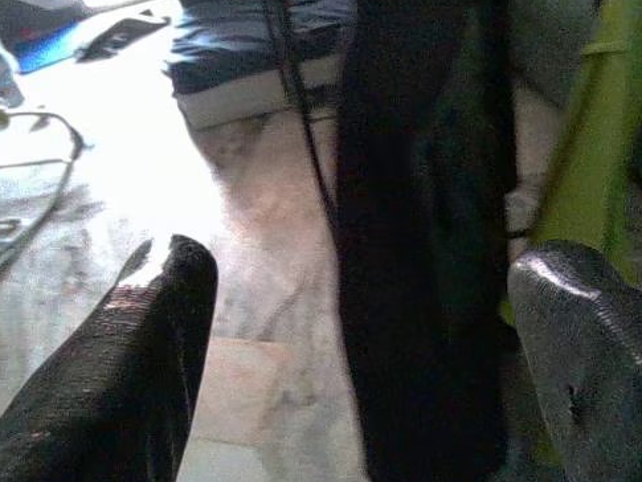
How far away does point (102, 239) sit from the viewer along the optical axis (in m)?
1.25

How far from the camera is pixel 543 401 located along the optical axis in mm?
88

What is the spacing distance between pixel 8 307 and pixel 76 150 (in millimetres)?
537

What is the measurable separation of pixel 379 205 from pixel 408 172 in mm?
40

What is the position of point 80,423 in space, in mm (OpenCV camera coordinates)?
(-25, 19, 57)

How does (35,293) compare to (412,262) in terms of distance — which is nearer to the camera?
(412,262)

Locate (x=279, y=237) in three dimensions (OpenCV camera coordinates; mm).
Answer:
(-86, -7, 1132)

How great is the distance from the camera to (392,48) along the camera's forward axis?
0.28 m

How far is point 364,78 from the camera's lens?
10.37 inches

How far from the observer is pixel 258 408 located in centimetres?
86.5

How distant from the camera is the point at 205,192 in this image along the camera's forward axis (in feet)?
4.27

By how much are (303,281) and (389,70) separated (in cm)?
76.9

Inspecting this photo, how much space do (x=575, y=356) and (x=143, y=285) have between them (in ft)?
0.21

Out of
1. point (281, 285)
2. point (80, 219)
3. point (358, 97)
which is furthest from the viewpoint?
point (80, 219)

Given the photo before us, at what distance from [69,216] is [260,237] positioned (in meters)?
0.54

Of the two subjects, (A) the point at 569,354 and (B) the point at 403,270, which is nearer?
(A) the point at 569,354

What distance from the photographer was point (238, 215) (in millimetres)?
1214

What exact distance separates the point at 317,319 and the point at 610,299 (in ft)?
2.95

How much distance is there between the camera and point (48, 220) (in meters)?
1.35

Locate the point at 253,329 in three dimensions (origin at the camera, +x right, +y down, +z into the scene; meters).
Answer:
(-0.122, 0.160, 0.975)

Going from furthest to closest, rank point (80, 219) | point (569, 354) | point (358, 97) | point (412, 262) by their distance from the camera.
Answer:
point (80, 219), point (412, 262), point (358, 97), point (569, 354)

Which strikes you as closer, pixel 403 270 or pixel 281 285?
pixel 403 270

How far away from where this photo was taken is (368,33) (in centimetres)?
26.4
